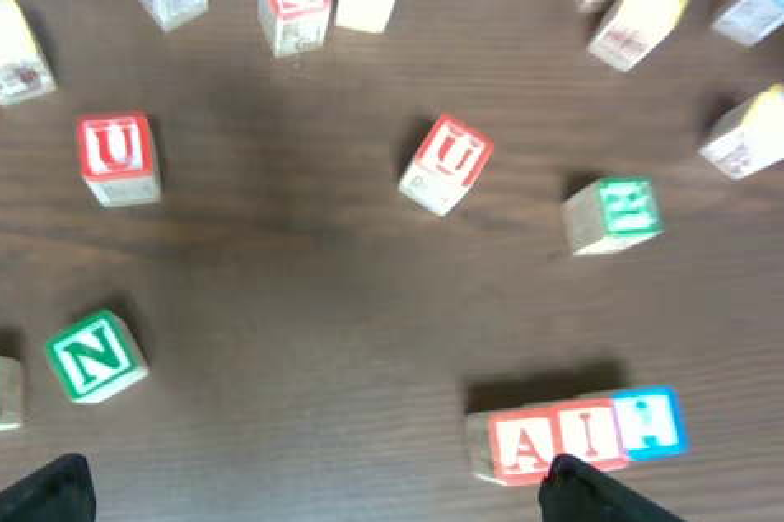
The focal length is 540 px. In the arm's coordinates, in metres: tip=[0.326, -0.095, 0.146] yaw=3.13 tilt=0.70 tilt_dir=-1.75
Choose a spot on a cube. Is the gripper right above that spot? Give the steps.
Cube: pixel (117, 147)
Where the gripper would land: (263, 446)
Gap right in the image ≈ -0.071 m
Gap up in the image ≈ 0.131 m
Image right, in the arm's axes = (cos(yaw), sin(yaw)) = (cos(3.13), sin(3.13)) = (-1.000, 0.012)
Image up, in the arm's axes = (-sin(yaw), cos(yaw)) = (-0.012, -1.000)
Move = gap right × image right + gap up × image up = -0.071 × (-1.000, 0.012) + 0.131 × (-0.012, -1.000) = (0.069, -0.132) m
New position = tip + move = (0.326, -0.095) + (0.069, -0.132) = (0.395, -0.227) m
Distance to move = √(0.069² + (-0.132)²) = 0.149 m
Lined up (within 0.02 m)? 0.149 ≥ 0.02, so no
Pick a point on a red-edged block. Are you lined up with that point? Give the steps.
Red-edged block: pixel (585, 419)
Where the gripper would land: (263, 446)
Gap right in the image ≈ 0.143 m
Gap up in the image ≈ 0.014 m
Image right, in the arm's axes = (cos(yaw), sin(yaw)) = (cos(3.13), sin(3.13)) = (-1.000, 0.012)
Image up, in the arm's axes = (-sin(yaw), cos(yaw)) = (-0.012, -1.000)
Move = gap right × image right + gap up × image up = 0.143 × (-1.000, 0.012) + 0.014 × (-0.012, -1.000) = (-0.143, -0.012) m
New position = tip + move = (0.326, -0.095) + (-0.143, -0.012) = (0.183, -0.107) m
Distance to move = √((-0.143)² + (-0.012)²) = 0.144 m
Lined up (within 0.02 m)? 0.144 ≥ 0.02, so no
